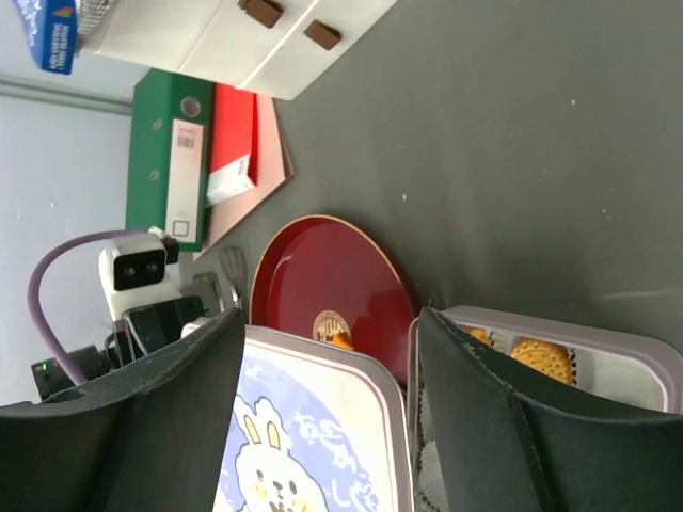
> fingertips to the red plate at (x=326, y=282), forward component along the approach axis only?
9 in in the pointing direction.
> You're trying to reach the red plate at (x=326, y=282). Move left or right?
Left!
